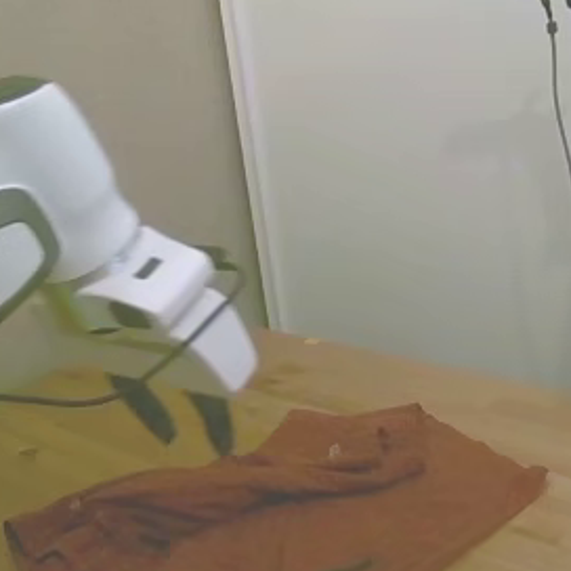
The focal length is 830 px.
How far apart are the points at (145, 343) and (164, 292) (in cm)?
7.6
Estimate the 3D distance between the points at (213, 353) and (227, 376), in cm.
2.3
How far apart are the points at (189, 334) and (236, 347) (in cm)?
4.3
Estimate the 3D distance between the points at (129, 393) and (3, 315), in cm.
20.7
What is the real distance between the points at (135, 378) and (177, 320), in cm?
14.4
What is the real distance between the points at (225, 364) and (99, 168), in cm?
16.2
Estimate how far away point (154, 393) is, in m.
0.707
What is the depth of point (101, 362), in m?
0.667
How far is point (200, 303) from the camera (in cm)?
58.1
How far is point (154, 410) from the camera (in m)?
0.708
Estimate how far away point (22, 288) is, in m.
0.513
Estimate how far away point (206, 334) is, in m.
0.574
